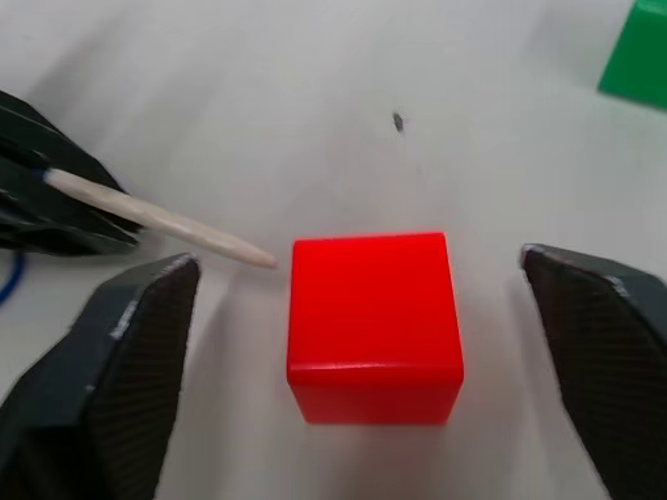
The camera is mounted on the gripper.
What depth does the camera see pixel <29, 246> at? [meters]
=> 0.119 meters.
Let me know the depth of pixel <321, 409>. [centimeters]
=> 9.5 centimeters.
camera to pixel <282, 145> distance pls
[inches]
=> 5.7 inches.
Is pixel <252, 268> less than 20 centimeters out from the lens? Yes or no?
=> Yes.
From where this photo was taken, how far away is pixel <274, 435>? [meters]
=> 0.102 meters.
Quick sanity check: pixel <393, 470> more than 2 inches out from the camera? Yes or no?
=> Yes.
